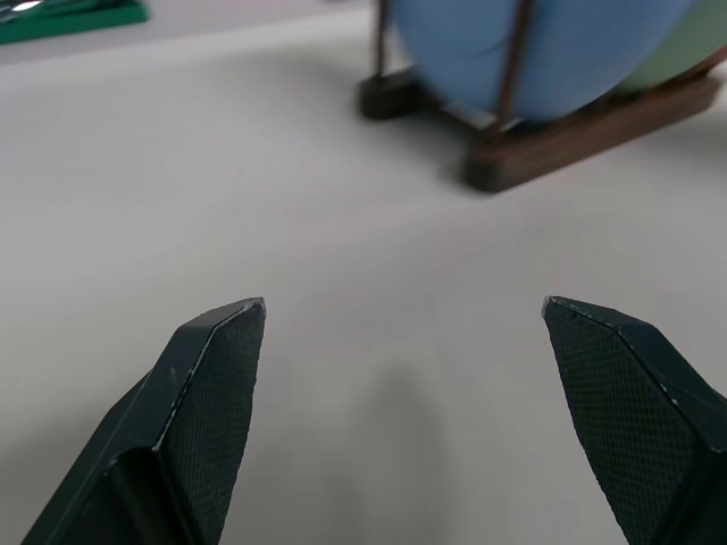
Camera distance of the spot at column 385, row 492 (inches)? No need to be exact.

4 in.

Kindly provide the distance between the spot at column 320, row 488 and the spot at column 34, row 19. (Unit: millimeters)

487 mm.

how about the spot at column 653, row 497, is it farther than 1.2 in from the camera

Yes.

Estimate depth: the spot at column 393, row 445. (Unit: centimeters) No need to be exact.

12 cm.

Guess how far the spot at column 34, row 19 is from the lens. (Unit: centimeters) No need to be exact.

39 cm.

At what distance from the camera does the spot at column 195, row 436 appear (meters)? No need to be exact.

0.07 m.

